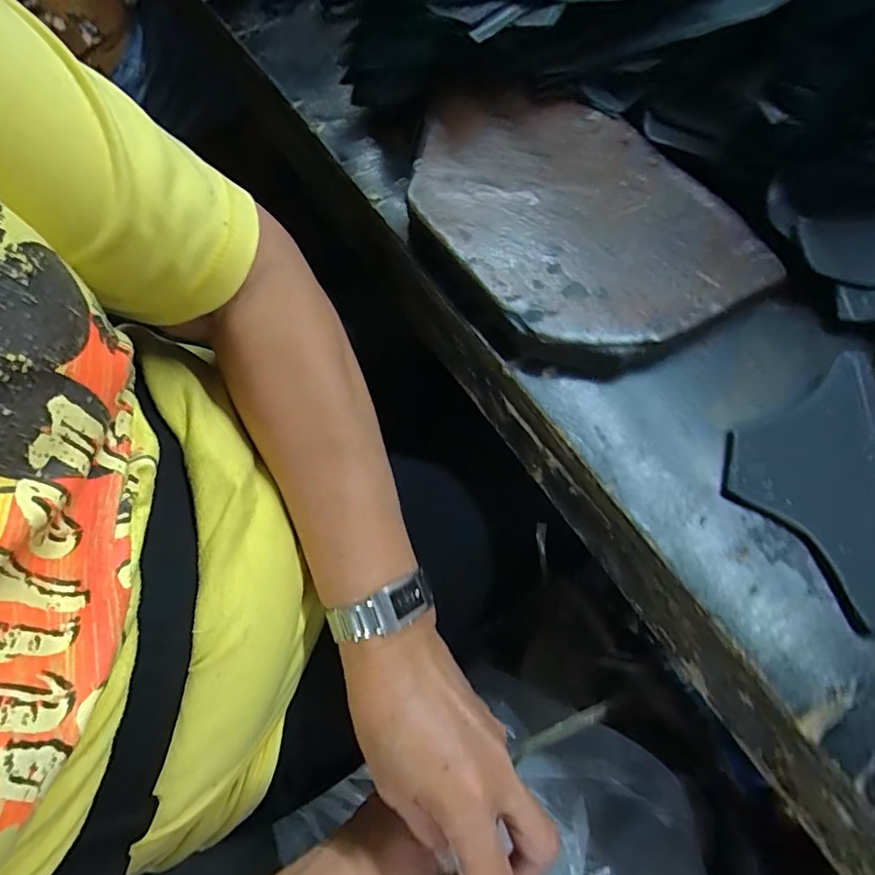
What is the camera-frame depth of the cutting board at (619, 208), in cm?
32.9
